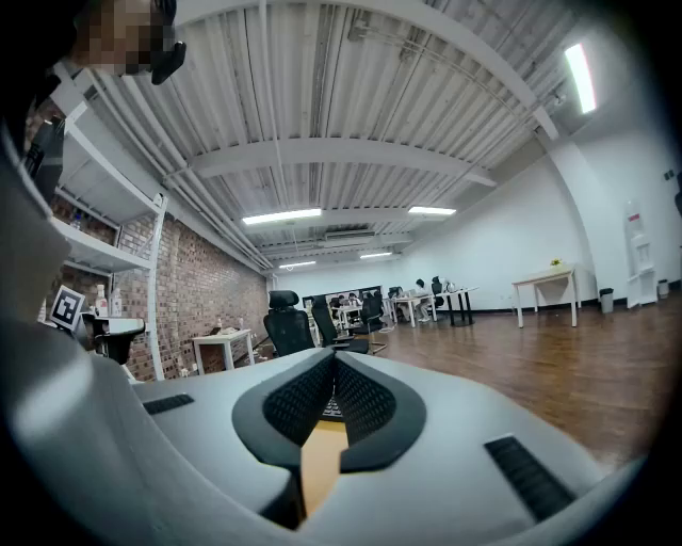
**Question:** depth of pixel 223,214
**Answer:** About 1978 mm.

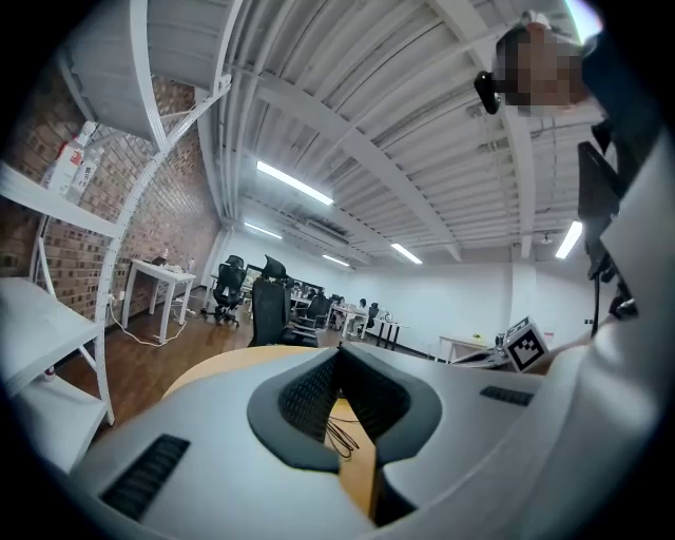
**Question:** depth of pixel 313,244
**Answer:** About 4901 mm.

